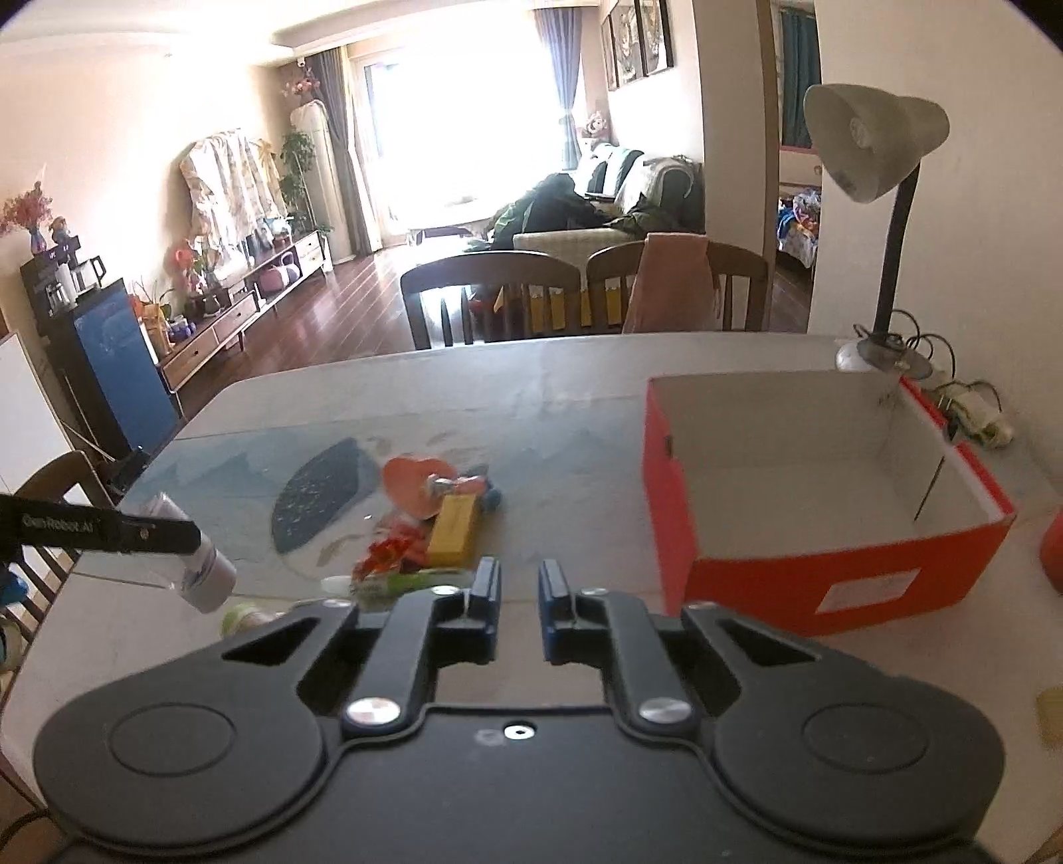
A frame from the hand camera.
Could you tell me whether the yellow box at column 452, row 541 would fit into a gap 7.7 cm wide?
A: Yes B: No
A
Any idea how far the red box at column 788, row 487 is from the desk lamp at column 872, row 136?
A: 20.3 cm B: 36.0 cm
B
